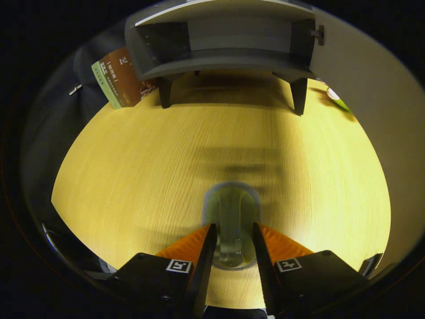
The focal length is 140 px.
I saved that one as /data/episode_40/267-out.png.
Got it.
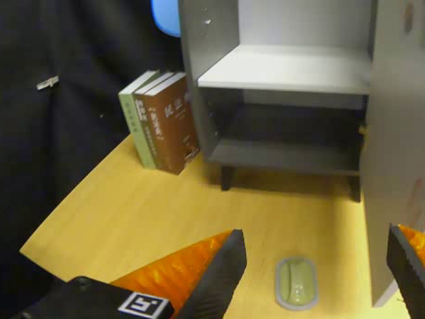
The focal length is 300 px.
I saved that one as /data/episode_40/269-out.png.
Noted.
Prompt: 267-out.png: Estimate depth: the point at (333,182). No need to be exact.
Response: 17 centimetres.

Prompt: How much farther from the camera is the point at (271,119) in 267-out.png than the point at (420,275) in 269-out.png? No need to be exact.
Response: 18 centimetres.

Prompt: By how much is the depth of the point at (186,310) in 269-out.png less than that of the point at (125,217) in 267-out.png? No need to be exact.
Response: 11 centimetres.

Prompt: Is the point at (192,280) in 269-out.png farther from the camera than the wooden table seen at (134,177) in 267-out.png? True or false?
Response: False.

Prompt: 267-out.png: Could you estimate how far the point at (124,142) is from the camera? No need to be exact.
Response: 29 centimetres.

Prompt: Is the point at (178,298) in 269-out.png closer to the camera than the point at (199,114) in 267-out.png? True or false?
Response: True.

